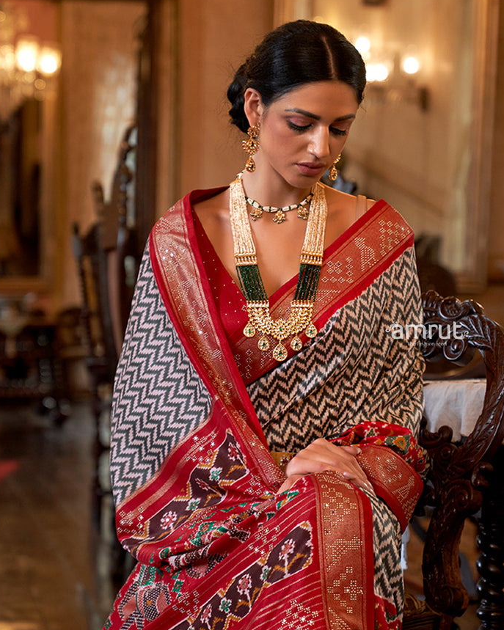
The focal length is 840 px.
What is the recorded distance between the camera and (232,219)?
6.35 feet

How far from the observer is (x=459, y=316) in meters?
1.93

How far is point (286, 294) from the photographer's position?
1812 millimetres

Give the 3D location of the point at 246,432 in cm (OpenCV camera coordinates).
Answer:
(-1, 23, 162)

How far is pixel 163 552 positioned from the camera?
1.55m

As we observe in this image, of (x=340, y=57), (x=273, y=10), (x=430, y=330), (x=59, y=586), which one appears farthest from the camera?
(x=273, y=10)

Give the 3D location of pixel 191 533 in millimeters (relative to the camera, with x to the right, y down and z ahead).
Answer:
(-112, 403, 1540)

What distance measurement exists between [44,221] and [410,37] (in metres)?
4.30

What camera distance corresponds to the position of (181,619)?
153 cm

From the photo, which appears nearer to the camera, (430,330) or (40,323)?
(430,330)

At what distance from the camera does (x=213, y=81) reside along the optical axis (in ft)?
22.3

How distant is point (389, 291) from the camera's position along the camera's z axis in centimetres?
182

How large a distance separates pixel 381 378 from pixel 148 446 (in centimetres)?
52

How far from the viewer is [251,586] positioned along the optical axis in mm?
1410

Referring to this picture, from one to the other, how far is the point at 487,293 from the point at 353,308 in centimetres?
535

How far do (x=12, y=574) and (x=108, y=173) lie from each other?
635 centimetres

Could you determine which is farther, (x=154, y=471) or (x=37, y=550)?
(x=37, y=550)

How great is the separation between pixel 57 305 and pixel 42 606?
21.4 feet

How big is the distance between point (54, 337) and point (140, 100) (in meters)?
2.27

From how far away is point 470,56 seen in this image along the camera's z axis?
672cm

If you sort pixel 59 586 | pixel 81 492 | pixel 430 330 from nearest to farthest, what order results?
pixel 430 330
pixel 59 586
pixel 81 492

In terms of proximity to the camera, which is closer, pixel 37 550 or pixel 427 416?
pixel 427 416

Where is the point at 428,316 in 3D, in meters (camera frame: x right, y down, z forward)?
(0.43, 0.00, 2.03)
